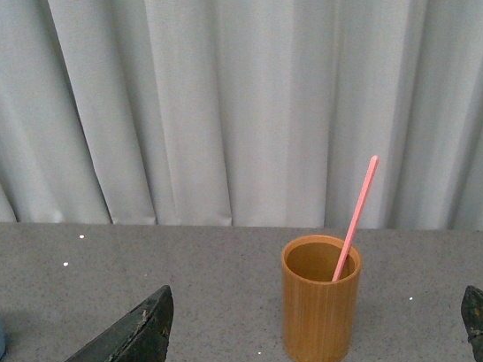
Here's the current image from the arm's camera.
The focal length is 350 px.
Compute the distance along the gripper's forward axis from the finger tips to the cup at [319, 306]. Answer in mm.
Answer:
about 179 mm
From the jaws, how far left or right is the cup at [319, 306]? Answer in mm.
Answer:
right by 29 mm
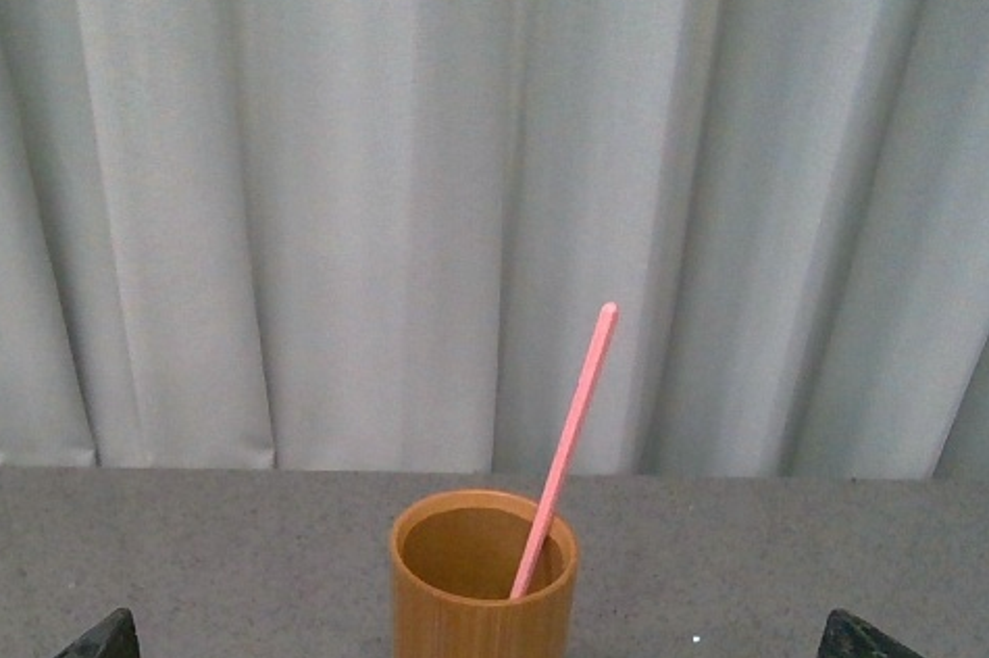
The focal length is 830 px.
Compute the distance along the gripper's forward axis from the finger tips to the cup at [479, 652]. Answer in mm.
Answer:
about 180 mm
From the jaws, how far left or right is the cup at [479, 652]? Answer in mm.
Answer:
right by 27 mm
